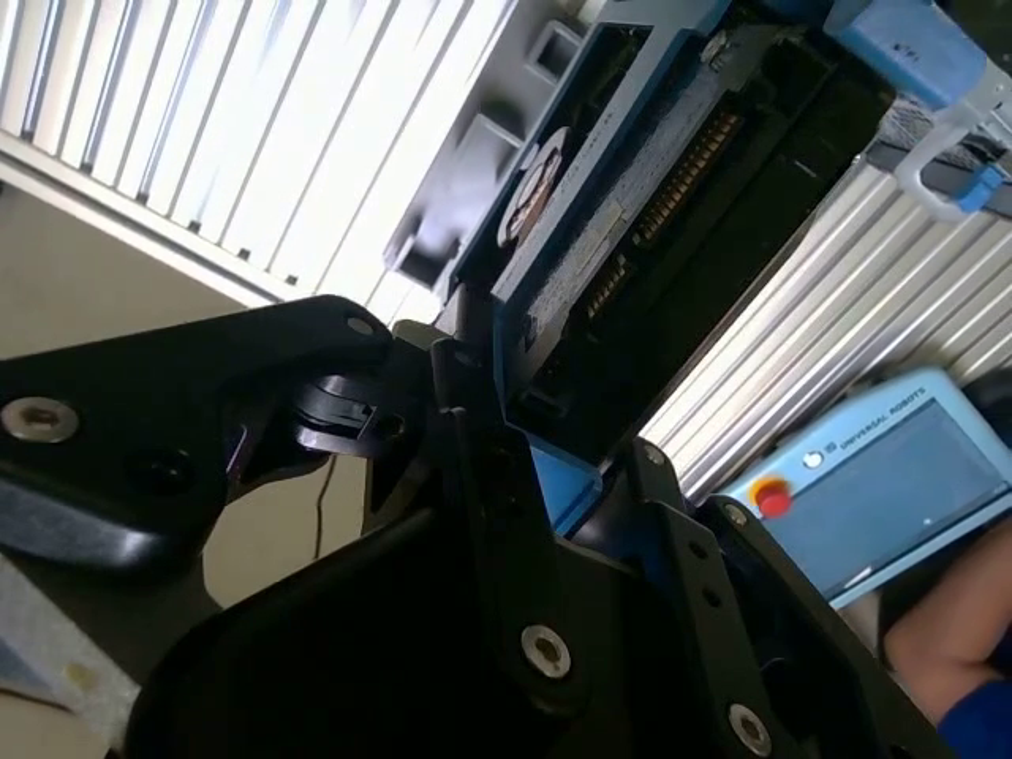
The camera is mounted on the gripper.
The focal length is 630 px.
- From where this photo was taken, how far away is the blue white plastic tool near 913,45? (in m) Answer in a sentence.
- The blue white plastic tool near 913,45 lies at roughly 0.092 meters from the camera.
